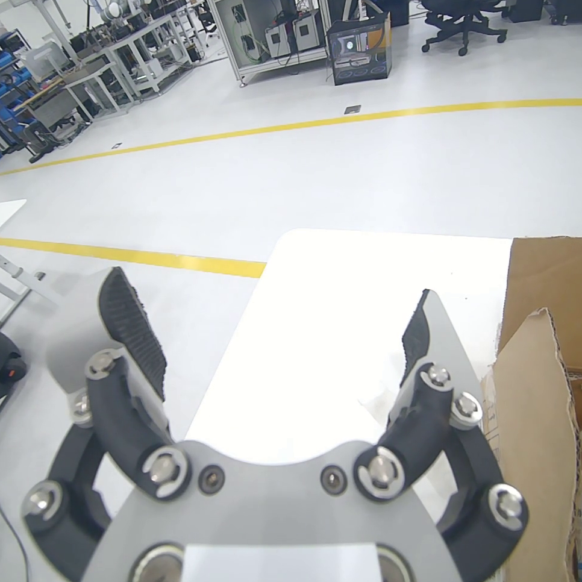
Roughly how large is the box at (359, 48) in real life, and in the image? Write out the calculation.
Physical size ≈ 48.2 cm
Edge pixels: (330, 53), (390, 44)
Size in pixels = √((390 - 330)² + (53 - 44)²) = 61 px
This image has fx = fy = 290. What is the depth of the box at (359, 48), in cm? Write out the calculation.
Depth = focal length × physical size / size in pixels = 290 × 48.2 / 61 = 229.1 cm
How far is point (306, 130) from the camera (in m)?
2.178
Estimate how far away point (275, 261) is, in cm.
64.6
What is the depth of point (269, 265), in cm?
64.5
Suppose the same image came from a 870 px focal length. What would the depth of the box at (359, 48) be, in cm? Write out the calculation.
Depth = focal length × physical size / size in pixels = 870 × 48.2 / 61 = 687.4 cm
